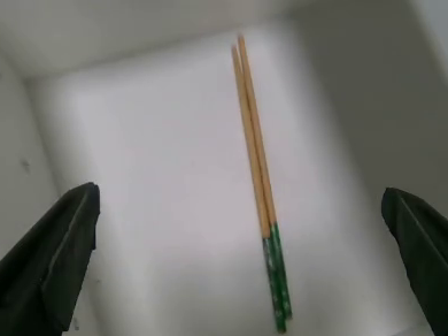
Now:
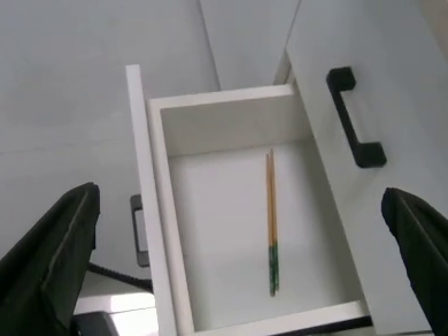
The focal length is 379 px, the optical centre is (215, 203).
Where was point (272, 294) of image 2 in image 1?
[281, 328]
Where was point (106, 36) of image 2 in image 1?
out of view
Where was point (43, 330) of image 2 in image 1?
on the gripper
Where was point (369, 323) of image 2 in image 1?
out of view
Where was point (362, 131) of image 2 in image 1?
out of view
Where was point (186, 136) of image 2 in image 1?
[47, 22]
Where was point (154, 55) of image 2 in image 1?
out of view
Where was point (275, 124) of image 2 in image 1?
out of view
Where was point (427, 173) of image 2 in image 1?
out of view
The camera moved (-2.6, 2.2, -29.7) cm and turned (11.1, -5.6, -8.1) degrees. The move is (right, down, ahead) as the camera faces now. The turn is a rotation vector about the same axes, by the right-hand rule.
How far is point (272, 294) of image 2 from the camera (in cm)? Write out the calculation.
In image 1: (281, 328)
Lens distortion: small
Without the rotation = (281, 328) rotated by (-11.1, 5.6, 8.1) degrees = (302, 432)
Disparity in y = 432 - 294 = 138 px
Pixels from centre = 432 - 203 = 229 px
Depth = (focal length * move down - pixels from centre * move ahead) / disparity = (379 * 2.2 - 229 * (-29.7)) / 138 = (833.8 - (-6801.3)) / 138 = 7635.1 / 138 = 55.3 cm
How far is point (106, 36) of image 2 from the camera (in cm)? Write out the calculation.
In image 1: out of view, so can't triangulate
Estimated depth ≈ 118.7 cm
